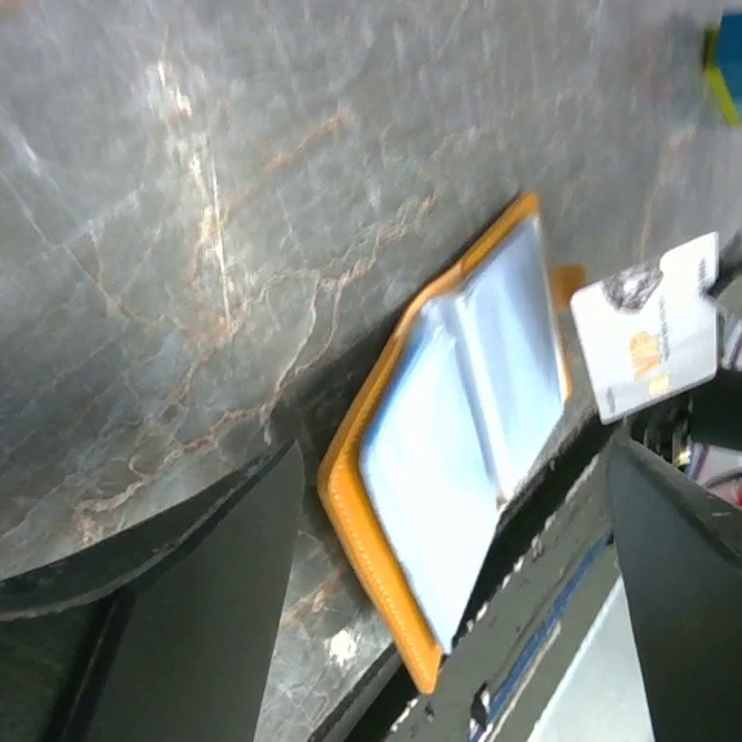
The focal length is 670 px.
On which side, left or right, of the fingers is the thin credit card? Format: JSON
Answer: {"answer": "right"}
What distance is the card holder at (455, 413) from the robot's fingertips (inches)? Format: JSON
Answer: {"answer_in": 3.0}
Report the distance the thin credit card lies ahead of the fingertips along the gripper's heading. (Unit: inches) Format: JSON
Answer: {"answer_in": 3.6}
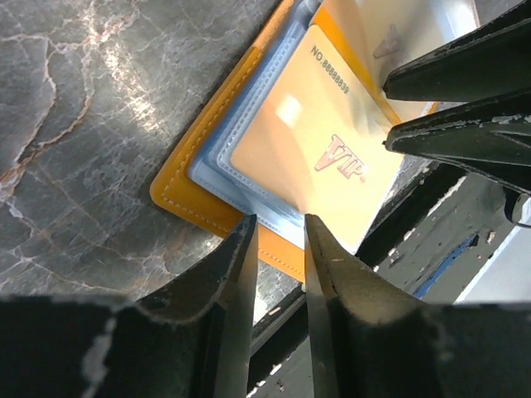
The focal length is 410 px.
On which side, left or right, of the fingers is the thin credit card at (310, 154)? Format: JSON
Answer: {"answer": "right"}
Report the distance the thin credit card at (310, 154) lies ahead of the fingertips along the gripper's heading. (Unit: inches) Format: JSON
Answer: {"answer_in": 0.8}
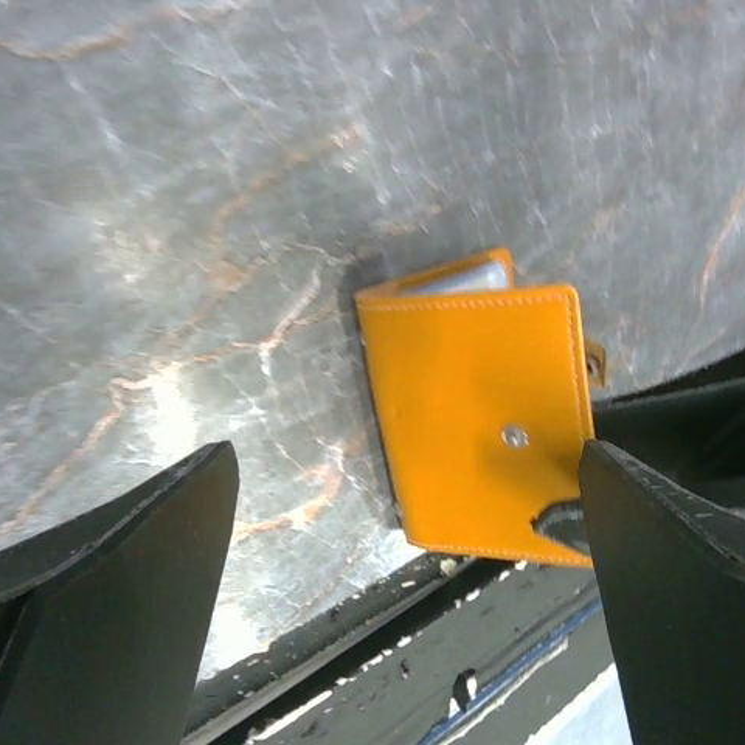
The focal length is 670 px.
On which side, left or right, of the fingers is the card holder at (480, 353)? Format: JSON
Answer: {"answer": "right"}
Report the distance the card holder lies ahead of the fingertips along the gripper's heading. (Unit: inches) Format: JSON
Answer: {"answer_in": 2.5}
